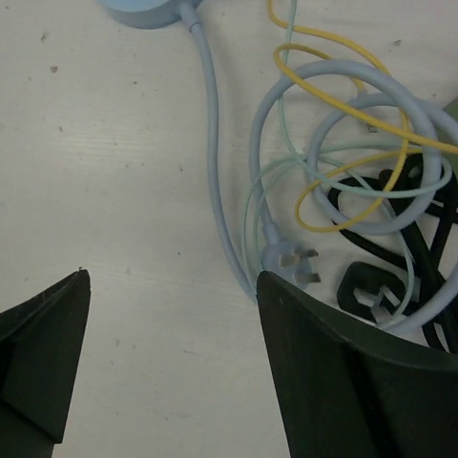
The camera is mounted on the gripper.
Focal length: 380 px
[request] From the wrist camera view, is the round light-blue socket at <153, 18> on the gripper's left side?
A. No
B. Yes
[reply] B. Yes
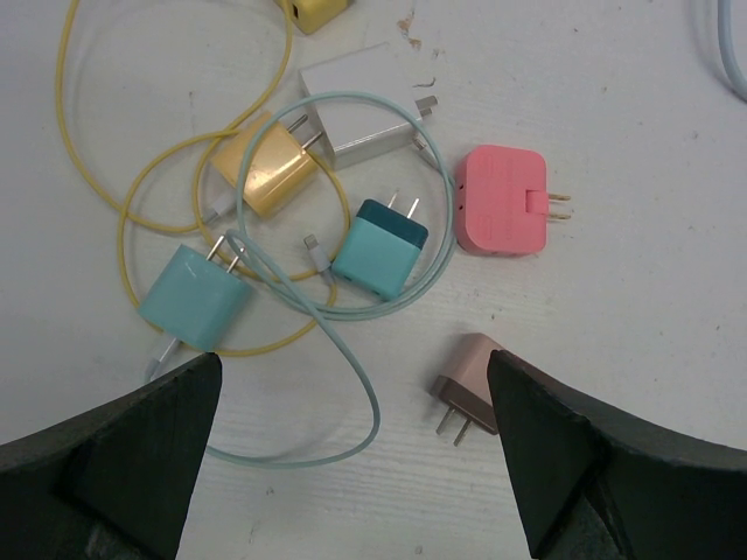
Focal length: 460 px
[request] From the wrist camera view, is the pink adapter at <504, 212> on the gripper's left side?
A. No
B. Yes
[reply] A. No
